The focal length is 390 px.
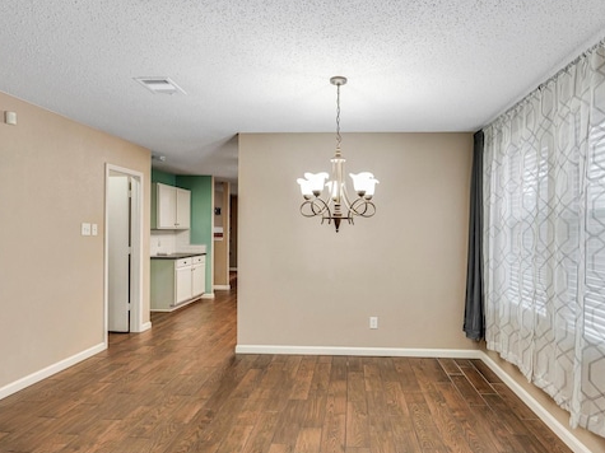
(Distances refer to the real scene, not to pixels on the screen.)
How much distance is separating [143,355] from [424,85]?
3947 mm

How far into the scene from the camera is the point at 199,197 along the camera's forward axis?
805cm

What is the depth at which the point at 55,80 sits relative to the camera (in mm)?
3043

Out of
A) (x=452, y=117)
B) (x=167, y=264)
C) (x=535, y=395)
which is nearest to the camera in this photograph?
(x=535, y=395)

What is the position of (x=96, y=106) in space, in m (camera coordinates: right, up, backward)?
(-1.79, 1.05, -3.61)

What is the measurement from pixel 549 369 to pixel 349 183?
2570 millimetres

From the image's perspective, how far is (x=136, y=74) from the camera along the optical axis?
9.27ft

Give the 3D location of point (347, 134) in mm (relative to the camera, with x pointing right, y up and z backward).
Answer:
(503, 1014, -4309)

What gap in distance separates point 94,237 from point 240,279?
64.8 inches

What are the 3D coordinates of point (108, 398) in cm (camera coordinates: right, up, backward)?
(-157, -142, -332)

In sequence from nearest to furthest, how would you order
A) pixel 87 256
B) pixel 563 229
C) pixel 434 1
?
1. pixel 434 1
2. pixel 563 229
3. pixel 87 256

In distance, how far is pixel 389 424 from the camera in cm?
274

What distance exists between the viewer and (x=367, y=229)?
4.28 m

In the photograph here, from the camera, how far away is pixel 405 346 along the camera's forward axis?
4.23 metres

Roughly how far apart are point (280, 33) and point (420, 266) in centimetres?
290

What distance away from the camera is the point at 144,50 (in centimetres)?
245

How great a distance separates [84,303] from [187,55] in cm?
308

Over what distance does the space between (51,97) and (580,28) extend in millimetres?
3820

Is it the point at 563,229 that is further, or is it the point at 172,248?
the point at 172,248

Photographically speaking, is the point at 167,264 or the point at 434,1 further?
the point at 167,264

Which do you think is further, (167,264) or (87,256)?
(167,264)

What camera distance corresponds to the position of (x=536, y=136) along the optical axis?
281 centimetres

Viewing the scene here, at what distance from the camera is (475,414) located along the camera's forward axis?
285cm
